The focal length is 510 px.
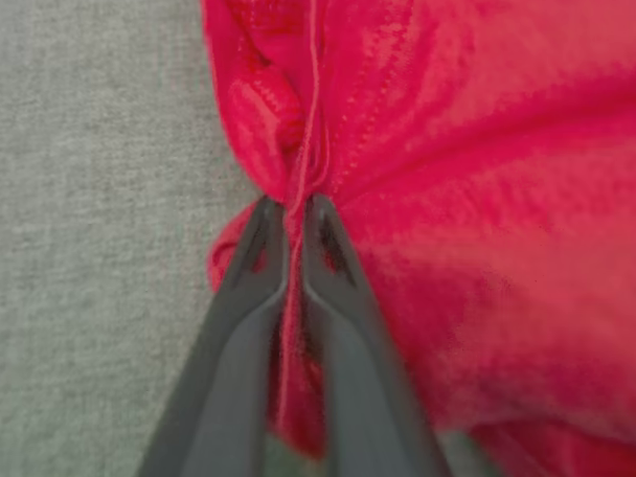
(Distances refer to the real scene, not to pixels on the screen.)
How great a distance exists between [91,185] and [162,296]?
0.095 feet

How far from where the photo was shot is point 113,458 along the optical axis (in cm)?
8.6

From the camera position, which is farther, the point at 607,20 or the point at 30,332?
the point at 607,20

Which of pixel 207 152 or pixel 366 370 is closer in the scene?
pixel 366 370

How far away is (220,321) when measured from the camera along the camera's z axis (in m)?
0.07

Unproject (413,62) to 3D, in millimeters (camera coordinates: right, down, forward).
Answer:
(20, -38, 107)

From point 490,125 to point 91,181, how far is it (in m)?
0.08

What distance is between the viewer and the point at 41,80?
11.1 cm

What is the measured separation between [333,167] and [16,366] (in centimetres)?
7.0

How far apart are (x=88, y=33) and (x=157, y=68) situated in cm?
2.2

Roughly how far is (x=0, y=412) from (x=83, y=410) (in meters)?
0.01

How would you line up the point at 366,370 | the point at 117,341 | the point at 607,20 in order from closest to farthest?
the point at 366,370, the point at 117,341, the point at 607,20

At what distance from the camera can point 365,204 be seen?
102 mm

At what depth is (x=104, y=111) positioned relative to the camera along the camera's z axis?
0.355 feet

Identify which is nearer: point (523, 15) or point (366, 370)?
point (366, 370)

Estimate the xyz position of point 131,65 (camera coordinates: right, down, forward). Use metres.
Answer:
(-0.043, -0.040, 0.113)

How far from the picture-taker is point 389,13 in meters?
0.11

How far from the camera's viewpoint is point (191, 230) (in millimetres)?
99

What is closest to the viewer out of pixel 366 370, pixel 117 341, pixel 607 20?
pixel 366 370

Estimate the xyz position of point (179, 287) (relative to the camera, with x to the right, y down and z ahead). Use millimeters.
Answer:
(-26, 9, 96)

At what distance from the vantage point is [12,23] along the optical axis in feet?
0.38

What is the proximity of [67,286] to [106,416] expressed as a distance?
0.03 m

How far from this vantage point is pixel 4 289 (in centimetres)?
9.5
